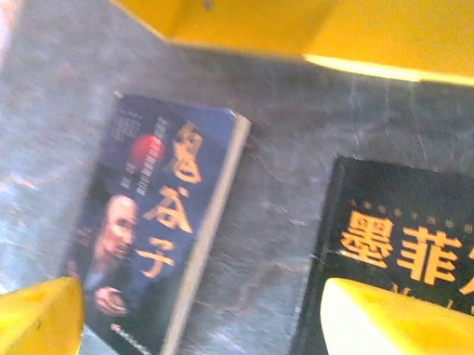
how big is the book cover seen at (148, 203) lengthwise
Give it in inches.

8.1 inches

